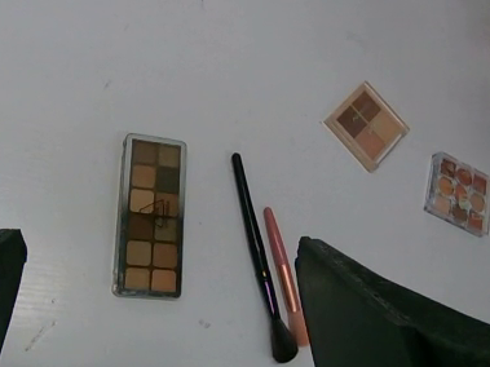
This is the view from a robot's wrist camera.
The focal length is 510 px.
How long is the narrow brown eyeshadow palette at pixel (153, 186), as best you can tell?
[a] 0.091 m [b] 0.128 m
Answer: [b]
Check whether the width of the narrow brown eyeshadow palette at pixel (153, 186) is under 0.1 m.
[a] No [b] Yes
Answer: [b]
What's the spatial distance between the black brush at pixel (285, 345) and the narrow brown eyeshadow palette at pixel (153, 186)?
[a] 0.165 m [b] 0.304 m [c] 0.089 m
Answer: [a]
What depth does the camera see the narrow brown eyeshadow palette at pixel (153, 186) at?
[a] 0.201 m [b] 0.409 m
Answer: [b]
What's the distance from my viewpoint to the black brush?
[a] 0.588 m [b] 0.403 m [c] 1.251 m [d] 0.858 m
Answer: [b]
